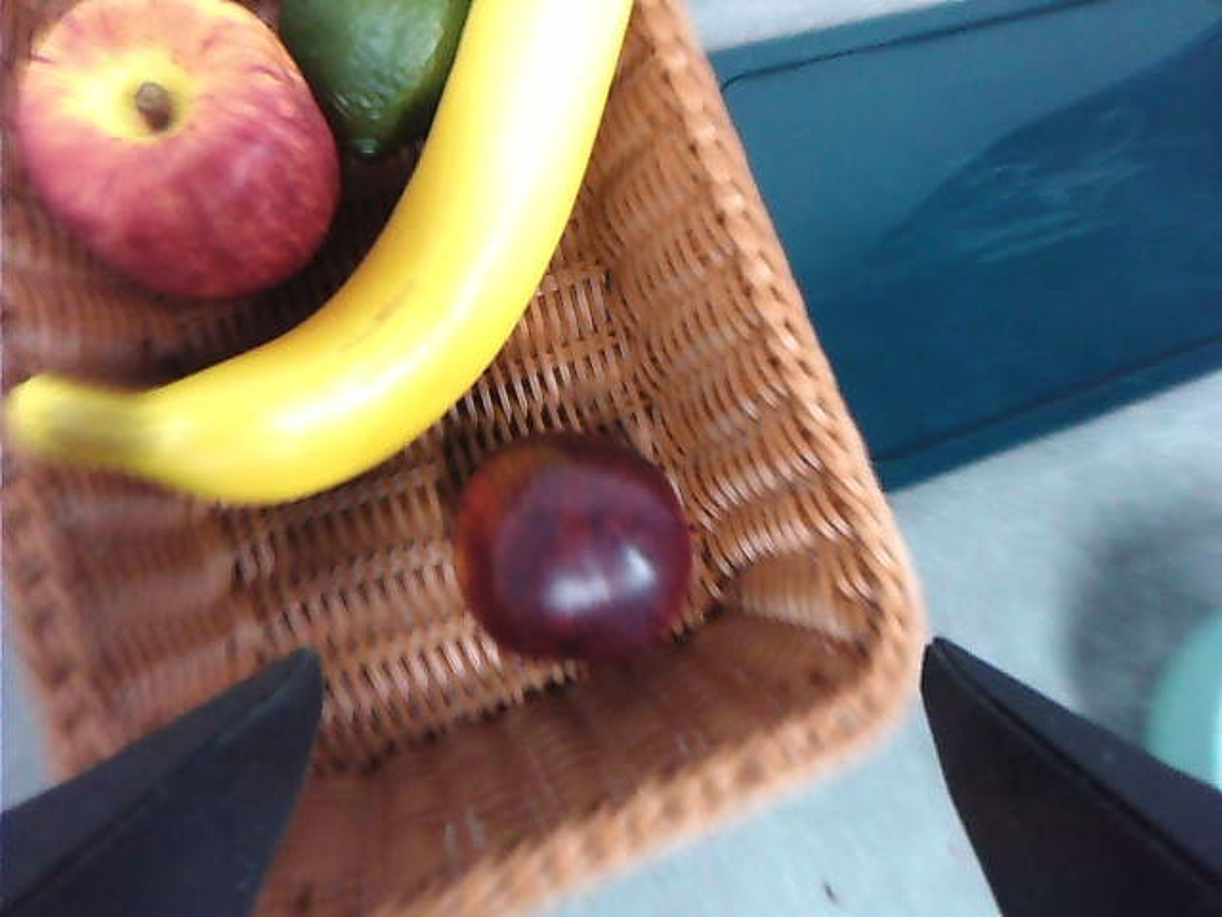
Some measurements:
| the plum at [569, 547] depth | 20.1 cm |
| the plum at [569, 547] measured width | 5.9 cm |
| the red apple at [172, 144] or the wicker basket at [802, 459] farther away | the wicker basket |
